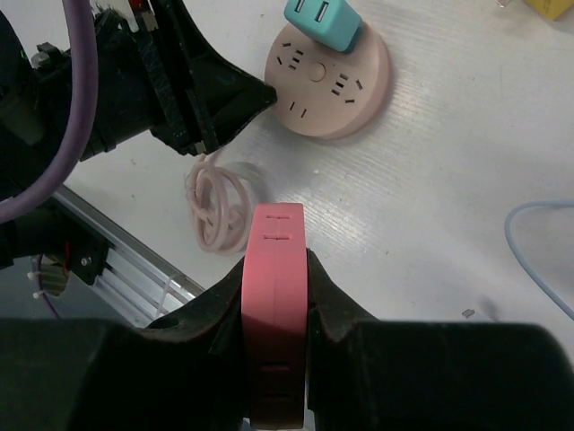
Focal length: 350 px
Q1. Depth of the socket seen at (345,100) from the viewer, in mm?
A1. It's 275 mm away.

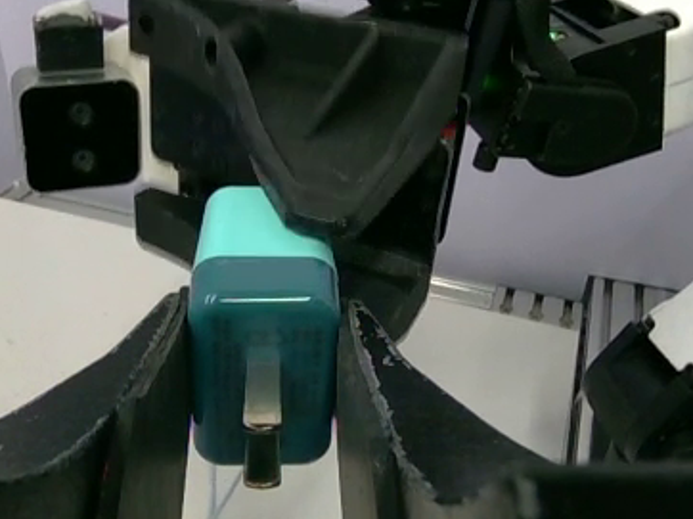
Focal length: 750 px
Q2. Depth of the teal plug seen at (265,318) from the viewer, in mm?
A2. It's 127 mm away.

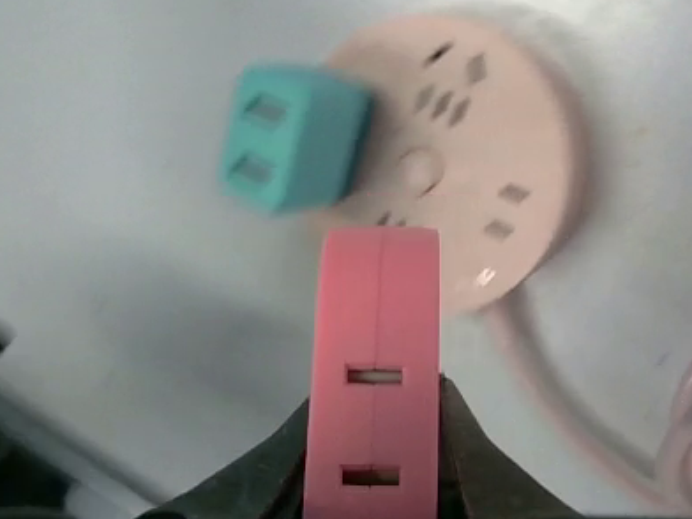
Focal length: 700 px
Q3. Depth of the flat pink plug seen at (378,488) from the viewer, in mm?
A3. It's 79 mm away.

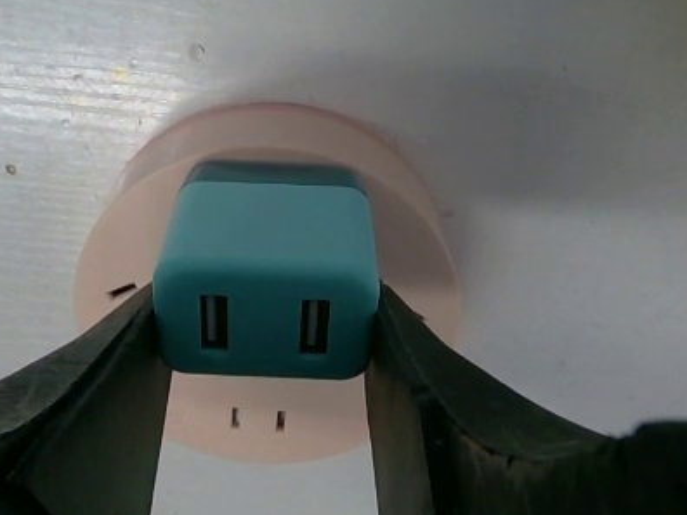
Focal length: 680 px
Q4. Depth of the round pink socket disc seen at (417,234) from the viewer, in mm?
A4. It's 166 mm away.

